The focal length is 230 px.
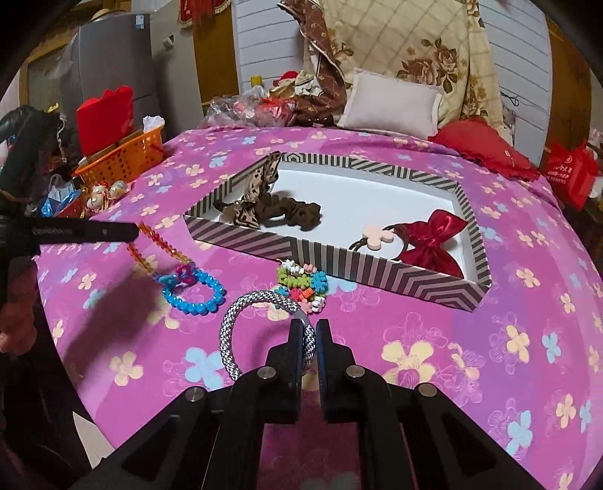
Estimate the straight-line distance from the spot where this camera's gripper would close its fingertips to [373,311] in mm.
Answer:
81

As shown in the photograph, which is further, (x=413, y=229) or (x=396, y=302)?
(x=413, y=229)

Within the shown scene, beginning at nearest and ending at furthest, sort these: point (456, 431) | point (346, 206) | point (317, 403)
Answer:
point (456, 431) < point (317, 403) < point (346, 206)

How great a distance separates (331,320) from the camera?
18.3 cm

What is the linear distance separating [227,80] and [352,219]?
1.424 meters

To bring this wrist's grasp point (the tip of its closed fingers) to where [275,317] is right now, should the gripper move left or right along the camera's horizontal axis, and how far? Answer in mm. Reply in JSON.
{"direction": "left", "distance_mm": 24}

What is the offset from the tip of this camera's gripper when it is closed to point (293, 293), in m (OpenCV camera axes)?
(-0.010, -0.015, 0.065)

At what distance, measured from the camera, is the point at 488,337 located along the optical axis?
0.501 ft

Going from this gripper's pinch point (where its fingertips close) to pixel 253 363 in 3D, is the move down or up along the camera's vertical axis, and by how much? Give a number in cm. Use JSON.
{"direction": "down", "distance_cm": 3.4}

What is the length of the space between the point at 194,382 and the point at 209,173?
1.384ft

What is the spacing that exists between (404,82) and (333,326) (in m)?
1.119

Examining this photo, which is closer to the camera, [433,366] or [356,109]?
[433,366]

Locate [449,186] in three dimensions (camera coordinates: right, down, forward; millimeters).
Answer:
(228, -128, 298)

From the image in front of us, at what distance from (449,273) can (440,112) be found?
99.3 centimetres

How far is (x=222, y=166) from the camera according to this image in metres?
0.451

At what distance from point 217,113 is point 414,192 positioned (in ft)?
2.996

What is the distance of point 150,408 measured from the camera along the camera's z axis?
0.415ft

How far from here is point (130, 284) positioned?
221 mm

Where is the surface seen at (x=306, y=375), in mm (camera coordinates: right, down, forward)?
(2, 76, 152)

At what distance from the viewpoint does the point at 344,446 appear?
0.113 meters

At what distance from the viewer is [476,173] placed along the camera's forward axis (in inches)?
16.95

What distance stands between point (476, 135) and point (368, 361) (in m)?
0.814

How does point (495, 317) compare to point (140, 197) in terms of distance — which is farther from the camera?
point (140, 197)

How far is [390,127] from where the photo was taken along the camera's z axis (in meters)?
0.748

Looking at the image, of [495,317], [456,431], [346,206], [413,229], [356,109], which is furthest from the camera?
[356,109]

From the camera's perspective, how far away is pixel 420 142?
498mm

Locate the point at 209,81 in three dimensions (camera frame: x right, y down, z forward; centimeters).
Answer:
(-61.0, -120.0, 104.7)
